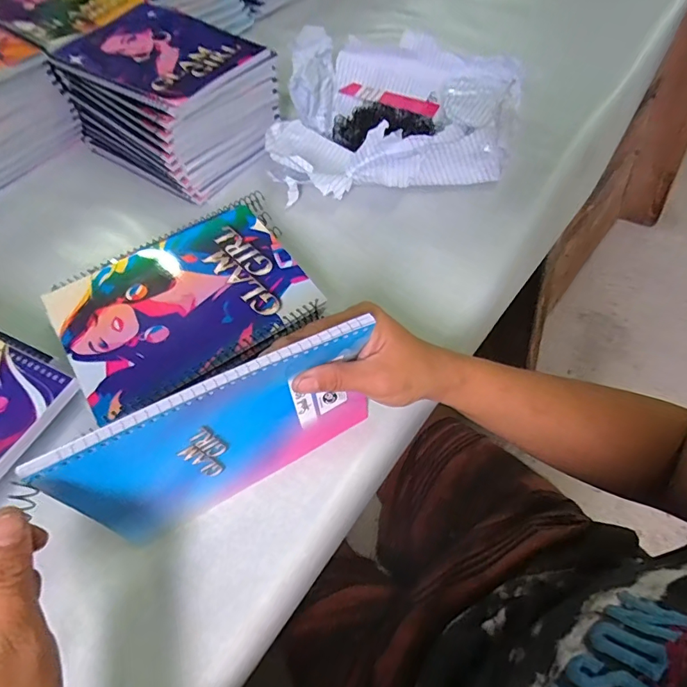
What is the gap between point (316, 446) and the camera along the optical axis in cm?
37.4

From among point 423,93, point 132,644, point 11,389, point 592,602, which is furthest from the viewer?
point 423,93

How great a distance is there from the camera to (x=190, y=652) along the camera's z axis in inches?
11.87

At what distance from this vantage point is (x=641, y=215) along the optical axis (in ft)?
5.21

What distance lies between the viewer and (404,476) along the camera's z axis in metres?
0.54

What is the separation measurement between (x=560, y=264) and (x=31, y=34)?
1.23 metres

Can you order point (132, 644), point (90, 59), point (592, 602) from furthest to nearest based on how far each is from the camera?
point (90, 59), point (132, 644), point (592, 602)

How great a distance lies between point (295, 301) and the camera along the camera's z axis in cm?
38.4

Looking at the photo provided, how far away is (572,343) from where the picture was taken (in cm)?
133.9

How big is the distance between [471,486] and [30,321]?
1.546ft

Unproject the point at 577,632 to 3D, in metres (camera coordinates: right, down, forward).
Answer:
(0.136, 0.168, 0.266)

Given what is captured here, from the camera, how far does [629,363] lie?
4.334 feet

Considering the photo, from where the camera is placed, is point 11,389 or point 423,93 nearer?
point 11,389

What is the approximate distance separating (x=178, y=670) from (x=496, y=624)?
0.788 ft

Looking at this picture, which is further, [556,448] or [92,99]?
[92,99]

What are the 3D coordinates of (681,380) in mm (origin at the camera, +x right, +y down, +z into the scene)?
(952, 106, 1287)

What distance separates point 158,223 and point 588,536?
1.805 ft

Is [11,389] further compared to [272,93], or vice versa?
[272,93]

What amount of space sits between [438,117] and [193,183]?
0.31m

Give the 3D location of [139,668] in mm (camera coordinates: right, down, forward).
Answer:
(-133, 212, 298)

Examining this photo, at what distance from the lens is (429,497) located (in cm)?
49.7

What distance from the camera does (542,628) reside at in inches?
12.21

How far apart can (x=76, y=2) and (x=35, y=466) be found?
623mm
